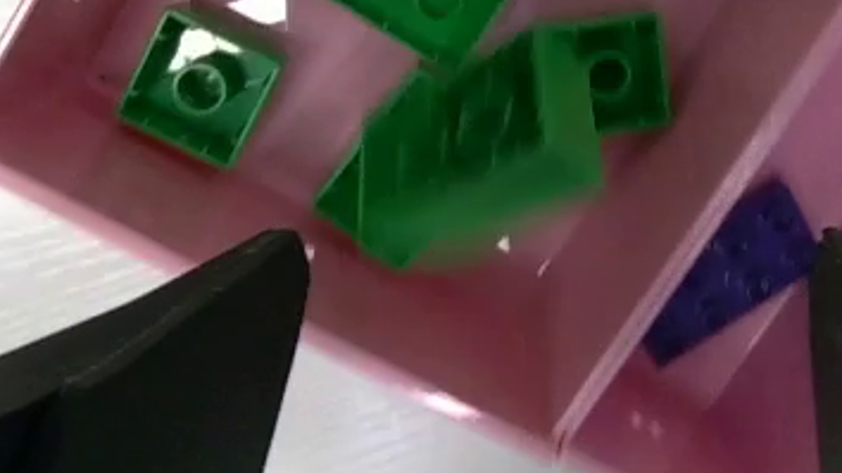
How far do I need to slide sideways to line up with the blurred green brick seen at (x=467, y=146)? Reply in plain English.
For the blurred green brick seen at (x=467, y=146): 1.8 cm left.
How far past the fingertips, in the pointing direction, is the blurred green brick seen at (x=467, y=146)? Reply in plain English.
The blurred green brick seen at (x=467, y=146) is 6.8 cm ahead.
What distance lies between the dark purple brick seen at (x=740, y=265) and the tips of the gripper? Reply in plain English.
roughly 14.9 cm
